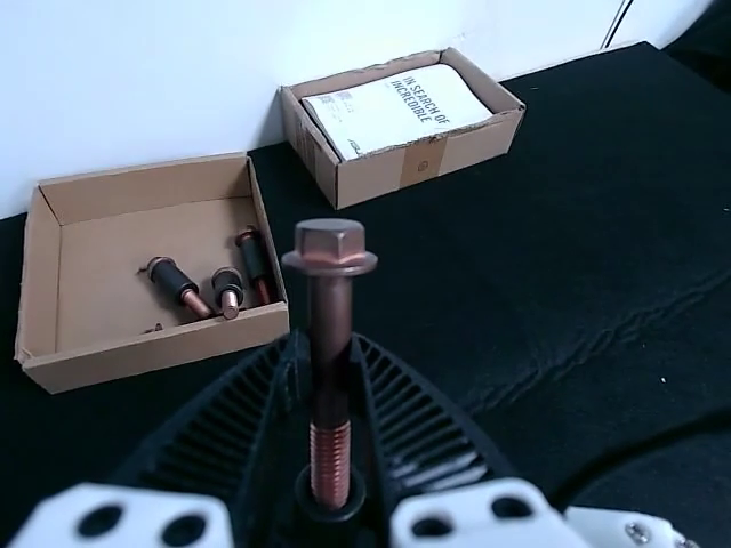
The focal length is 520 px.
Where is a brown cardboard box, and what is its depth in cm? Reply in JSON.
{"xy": [97, 225], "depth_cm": 35.8}
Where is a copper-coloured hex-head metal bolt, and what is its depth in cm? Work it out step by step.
Pixel: (176, 285)
Opposite edges: (170, 297), (190, 279)
Size in the image = sqrt((190 - 170)^2 + (297 - 279)^2) = 27 px
Physical size: about 1.7 cm
Depth = focal length * physical size / size in the image = 520 * 1.7 / 27 = 32.7 cm
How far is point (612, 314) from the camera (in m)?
0.375
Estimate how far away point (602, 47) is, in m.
0.594
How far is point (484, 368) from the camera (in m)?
0.335
